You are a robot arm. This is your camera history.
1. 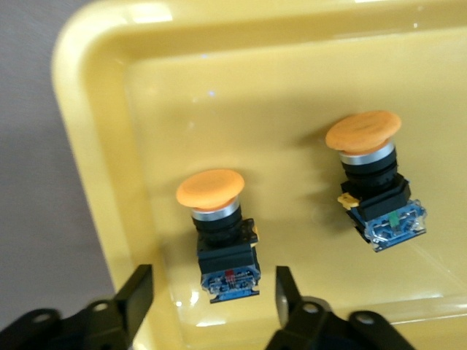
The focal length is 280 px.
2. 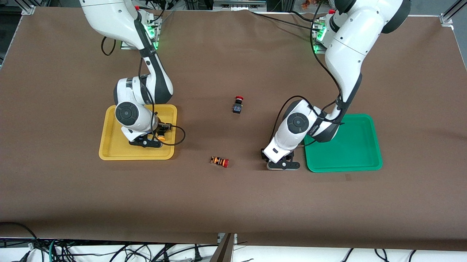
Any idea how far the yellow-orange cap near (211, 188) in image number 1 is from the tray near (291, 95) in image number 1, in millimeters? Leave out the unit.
73
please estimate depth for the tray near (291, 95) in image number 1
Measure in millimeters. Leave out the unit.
168
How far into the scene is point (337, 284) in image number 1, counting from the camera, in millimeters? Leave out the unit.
216
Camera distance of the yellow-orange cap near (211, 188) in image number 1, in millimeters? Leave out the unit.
159
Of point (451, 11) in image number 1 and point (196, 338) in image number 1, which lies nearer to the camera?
point (451, 11) in image number 1
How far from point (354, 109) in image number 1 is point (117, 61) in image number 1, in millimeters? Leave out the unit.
138
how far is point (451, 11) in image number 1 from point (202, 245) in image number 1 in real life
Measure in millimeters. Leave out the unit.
185
